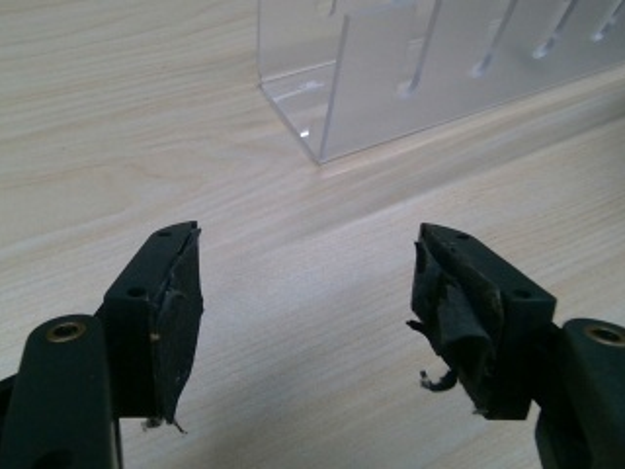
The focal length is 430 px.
<question>I need to know which is nearer the camera, the spot at column 237, row 32 or the spot at column 59, row 116.</question>
<answer>the spot at column 59, row 116</answer>
<question>Which would the camera see as farther away: the spot at column 297, row 86 or the spot at column 309, row 210?</question>
<answer>the spot at column 297, row 86</answer>
<question>Give me the direct distance from the spot at column 254, row 151 to the spot at column 237, row 32. No need to be exact. Don't use digits.</question>
<answer>ten centimetres</answer>
<question>Report the depth value at the spot at column 254, row 151. No need to be exact. Don't use digits.</question>
<answer>nineteen centimetres</answer>
<question>depth from camera for the spot at column 291, row 188
No need to be exact. Don't use digits.</question>
<answer>eighteen centimetres</answer>
<question>Estimate depth: the spot at column 151, row 167. No need to be exact. Don't use digits.</question>
<answer>eighteen centimetres</answer>
